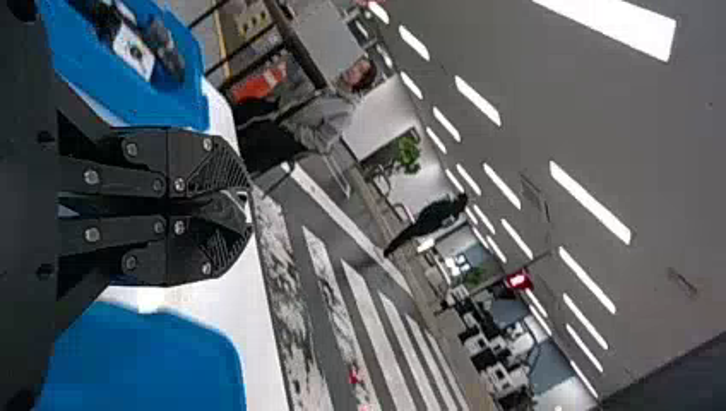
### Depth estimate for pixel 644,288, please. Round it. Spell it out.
Four hundred twenty-five centimetres

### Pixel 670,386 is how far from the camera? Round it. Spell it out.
One hundred seventeen centimetres

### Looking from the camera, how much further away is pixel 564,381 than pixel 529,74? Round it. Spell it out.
Five hundred seventy-seven centimetres

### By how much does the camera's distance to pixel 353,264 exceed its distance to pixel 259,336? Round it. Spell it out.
Three hundred ninety-one centimetres

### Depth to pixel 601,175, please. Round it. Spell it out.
Three hundred seventy-six centimetres

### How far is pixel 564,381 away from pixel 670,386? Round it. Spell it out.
One thousand forty-three centimetres

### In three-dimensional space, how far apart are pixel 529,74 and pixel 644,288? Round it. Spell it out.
Two hundred eighty centimetres

